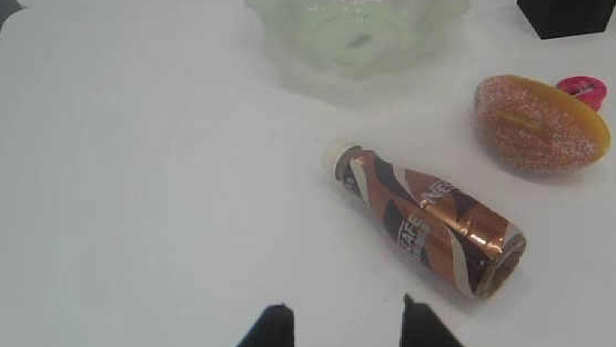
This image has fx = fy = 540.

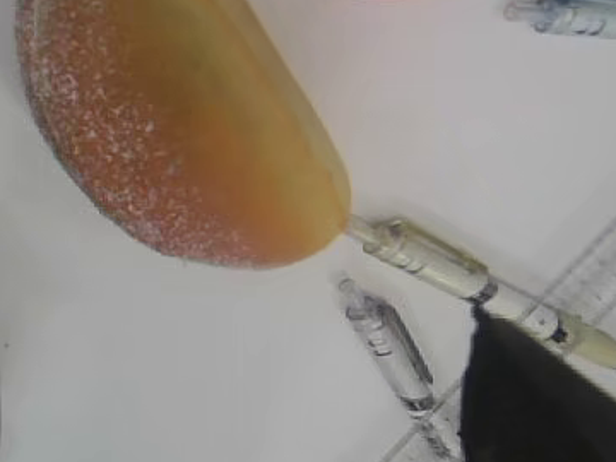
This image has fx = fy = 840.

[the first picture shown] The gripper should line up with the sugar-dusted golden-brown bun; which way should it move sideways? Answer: Right.
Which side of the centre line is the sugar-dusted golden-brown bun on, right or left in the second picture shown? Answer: Left.
